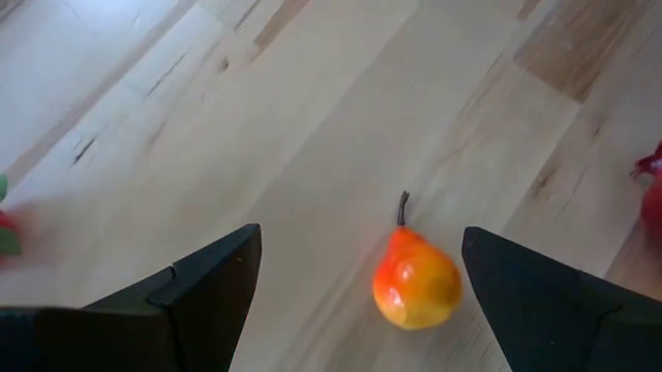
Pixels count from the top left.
Prompt: Could you estimate how far the orange-yellow pear is from the fingertips of the gripper, in mm? A rough figure will do. Just the number.
Response: 20

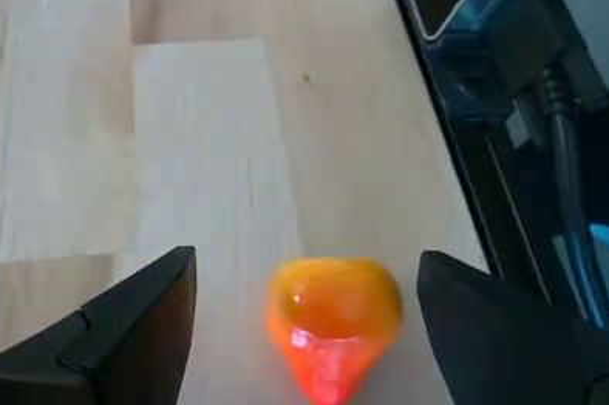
Prompt: Could you estimate how far the orange fruit is from the fingertips of the gripper, in mm? A rough figure will do. Just the number.
Response: 9

